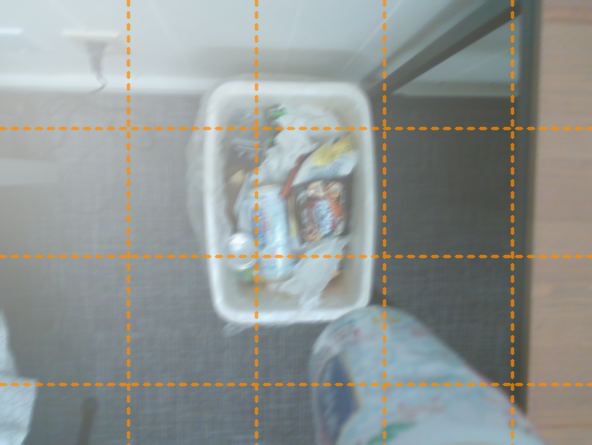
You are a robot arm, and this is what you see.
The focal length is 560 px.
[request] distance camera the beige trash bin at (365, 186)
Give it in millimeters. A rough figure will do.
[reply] 659
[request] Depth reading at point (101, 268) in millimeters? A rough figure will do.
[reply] 834
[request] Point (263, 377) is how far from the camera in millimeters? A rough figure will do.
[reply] 870
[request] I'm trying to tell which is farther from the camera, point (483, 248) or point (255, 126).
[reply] point (483, 248)
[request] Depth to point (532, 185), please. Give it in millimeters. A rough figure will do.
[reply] 395
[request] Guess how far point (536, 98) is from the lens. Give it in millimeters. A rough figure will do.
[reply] 387
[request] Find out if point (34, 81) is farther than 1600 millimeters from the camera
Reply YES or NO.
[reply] NO
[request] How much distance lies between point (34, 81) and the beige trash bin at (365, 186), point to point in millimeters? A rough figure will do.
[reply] 470
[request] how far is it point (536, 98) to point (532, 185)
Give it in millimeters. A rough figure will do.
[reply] 59
